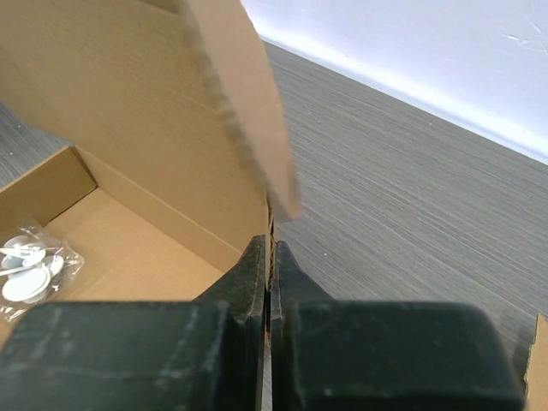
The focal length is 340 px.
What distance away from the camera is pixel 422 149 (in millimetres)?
406

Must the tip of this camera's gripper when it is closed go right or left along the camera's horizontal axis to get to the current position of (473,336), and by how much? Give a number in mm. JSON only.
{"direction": "right", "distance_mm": 22}

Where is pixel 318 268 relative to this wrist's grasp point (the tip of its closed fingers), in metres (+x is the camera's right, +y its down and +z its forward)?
(0.043, 0.041, 0.163)

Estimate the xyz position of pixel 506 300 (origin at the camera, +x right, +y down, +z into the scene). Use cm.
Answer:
(20.1, 8.3, 28.9)

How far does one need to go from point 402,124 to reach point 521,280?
0.745 feet

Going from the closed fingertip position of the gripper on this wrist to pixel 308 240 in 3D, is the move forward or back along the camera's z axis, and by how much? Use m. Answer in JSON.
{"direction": "forward", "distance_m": 0.182}

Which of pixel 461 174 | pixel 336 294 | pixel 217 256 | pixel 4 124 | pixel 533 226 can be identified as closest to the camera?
pixel 217 256

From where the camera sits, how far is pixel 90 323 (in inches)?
1.30

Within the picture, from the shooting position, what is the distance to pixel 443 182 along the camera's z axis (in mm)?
373

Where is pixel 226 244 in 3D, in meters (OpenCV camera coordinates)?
(-0.035, 0.028, 0.240)

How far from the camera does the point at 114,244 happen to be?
0.32 meters

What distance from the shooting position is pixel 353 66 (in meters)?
0.53

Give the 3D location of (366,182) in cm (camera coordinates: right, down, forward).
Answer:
(10.2, -2.5, 37.5)

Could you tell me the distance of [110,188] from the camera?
33.2 cm

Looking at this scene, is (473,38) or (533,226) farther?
(473,38)

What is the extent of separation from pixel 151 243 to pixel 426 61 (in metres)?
0.42

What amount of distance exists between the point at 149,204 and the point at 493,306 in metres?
0.31

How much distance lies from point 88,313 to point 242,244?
0.18 meters

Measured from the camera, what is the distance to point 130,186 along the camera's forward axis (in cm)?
28.2

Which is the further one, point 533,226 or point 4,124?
point 4,124

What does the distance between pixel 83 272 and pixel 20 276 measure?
48 mm

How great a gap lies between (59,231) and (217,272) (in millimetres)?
172

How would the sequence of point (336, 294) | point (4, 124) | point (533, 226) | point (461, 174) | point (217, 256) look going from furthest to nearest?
1. point (4, 124)
2. point (461, 174)
3. point (533, 226)
4. point (336, 294)
5. point (217, 256)

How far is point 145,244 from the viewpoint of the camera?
0.32m

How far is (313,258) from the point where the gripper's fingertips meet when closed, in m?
0.18

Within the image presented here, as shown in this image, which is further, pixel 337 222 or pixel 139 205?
pixel 337 222

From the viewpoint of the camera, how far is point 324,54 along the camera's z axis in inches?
21.50
